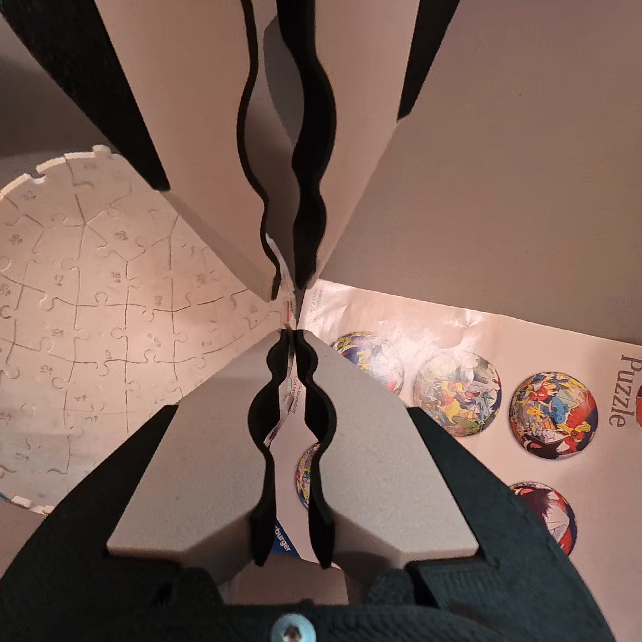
Operator: What's the length of the vector from the spot at (530,522) to the spot at (515,434) (mm)?
Robot: 154 millimeters.
Operator: camera to the spot at (530,522) distance pls
[mm]
Robot: 68 millimeters.
Operator: Measure the straight-line distance from the spot at (161,133) to the spot at (563,299). [mm]
Robot: 212 millimeters.
Operator: How far back is the spot at (474,82) relative to the spot at (560,423), as seen by the camera (mm)?
Robot: 36 millimeters.
Operator: the spot at (161,133) or the spot at (515,434) nearer to camera
Robot: The spot at (161,133).
